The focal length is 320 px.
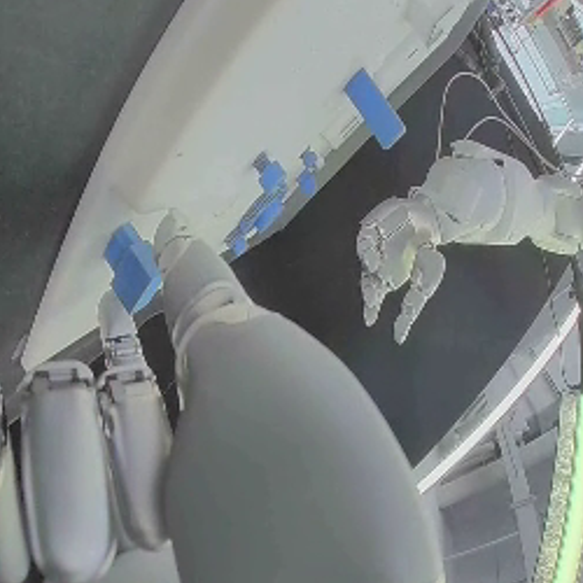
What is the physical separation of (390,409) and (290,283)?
0.64 metres

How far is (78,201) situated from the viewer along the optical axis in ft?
0.27

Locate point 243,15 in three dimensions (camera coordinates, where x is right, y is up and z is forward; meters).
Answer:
(-0.008, 0.051, 0.063)

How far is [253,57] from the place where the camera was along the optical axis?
0.07m

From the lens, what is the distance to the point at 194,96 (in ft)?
0.23

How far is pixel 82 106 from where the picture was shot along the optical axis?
0.196 ft

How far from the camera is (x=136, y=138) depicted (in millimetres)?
75

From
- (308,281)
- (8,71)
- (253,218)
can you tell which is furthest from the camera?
(308,281)

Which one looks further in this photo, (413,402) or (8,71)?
(413,402)

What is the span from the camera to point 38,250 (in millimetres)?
80

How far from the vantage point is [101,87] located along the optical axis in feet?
0.20

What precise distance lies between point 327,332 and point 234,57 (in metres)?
1.22

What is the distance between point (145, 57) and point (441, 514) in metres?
3.43

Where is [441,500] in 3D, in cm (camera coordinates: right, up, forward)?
(158.5, -155.3, 273.6)

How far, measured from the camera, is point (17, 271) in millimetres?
76

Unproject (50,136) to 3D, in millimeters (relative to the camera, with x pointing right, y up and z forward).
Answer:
(-54, 32, 56)

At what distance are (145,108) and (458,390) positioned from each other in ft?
5.30

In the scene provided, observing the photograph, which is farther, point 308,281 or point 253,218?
point 308,281

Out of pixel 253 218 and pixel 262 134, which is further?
pixel 253 218

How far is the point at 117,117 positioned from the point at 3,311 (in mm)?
71

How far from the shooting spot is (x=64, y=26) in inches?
1.63

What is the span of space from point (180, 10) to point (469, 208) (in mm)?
416

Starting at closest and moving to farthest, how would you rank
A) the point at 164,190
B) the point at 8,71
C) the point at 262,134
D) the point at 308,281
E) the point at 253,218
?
the point at 8,71 < the point at 164,190 < the point at 262,134 < the point at 253,218 < the point at 308,281
